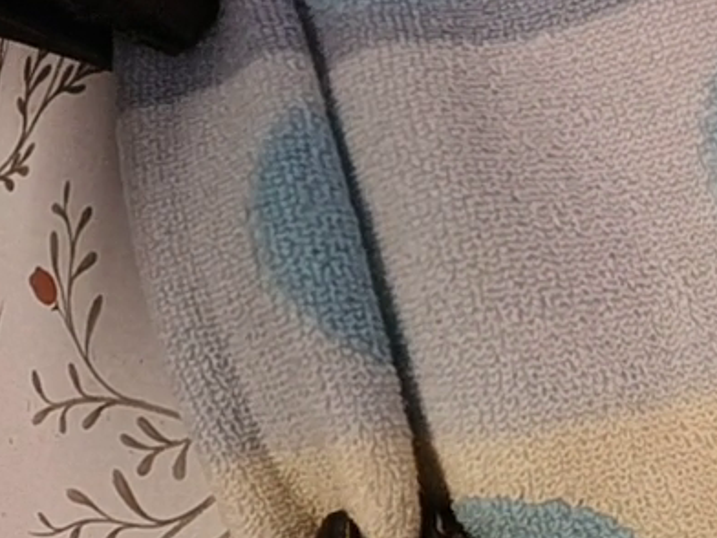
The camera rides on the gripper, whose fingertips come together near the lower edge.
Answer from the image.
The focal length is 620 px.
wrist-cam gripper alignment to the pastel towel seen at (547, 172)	2.5cm right, 5.3cm up
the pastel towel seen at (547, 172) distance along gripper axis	2.6cm
